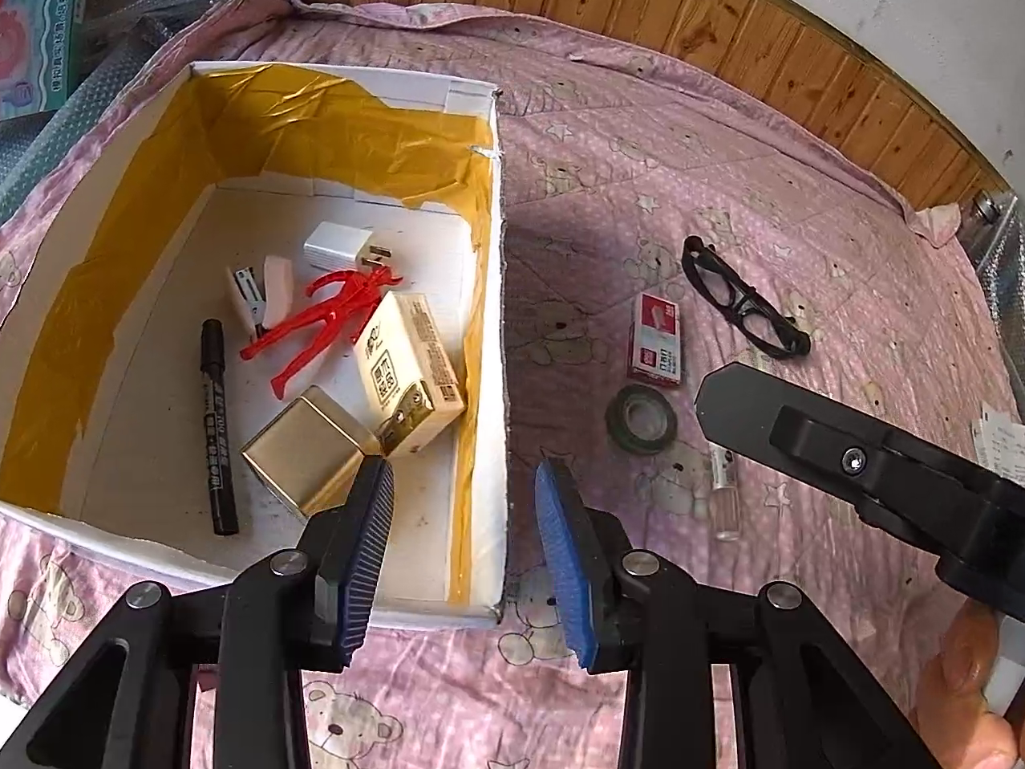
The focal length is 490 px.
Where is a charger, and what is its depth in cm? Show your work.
Pixel: (331, 248)
Endpoints: (305, 242), (390, 257)
Size in the image = sqrt((390 - 305)^2 + (257 - 242)^2) = 86 px
Actual size: about 6.1 cm
Distance from the camera = focal length * actual size / size in the image = 490 * 6.1 / 86 = 34.8 cm
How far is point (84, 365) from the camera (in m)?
0.221
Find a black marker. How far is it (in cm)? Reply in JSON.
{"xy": [211, 335], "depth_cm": 27.8}
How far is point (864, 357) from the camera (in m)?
0.395
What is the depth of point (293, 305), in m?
0.306
